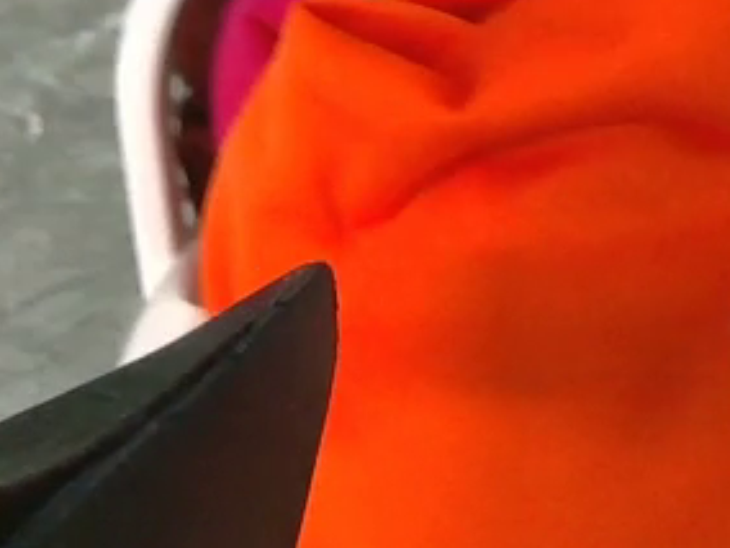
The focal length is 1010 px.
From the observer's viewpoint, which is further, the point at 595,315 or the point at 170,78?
the point at 170,78

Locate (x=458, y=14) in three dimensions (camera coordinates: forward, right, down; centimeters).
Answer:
(22.5, 2.1, -5.9)

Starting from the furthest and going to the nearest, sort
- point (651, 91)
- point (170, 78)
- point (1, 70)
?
point (1, 70), point (170, 78), point (651, 91)

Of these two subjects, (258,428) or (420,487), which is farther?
(420,487)

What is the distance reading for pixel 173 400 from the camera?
101 mm

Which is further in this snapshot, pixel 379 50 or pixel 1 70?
pixel 1 70

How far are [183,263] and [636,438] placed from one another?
0.127 metres

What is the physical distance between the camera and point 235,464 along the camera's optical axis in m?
0.115

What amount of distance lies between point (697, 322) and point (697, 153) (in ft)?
0.116

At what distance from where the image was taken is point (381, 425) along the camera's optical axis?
21.0 centimetres

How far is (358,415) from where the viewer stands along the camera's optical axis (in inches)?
8.33

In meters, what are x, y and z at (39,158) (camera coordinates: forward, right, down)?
(0.355, -0.105, -0.039)

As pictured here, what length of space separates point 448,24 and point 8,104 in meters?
0.196

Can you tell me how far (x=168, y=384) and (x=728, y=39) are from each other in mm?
135

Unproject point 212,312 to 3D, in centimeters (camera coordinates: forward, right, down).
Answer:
(23.9, -3.3, 0.8)

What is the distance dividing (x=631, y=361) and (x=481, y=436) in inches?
1.31

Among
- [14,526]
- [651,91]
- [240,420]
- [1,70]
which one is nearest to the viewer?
[14,526]

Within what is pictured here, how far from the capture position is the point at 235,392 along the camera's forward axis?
0.114m

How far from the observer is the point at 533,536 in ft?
0.673

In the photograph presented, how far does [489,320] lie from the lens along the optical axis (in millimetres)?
202

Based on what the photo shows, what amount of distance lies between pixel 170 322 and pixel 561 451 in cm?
10.8

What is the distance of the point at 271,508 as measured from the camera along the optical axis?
0.128m

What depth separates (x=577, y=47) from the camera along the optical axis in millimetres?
191
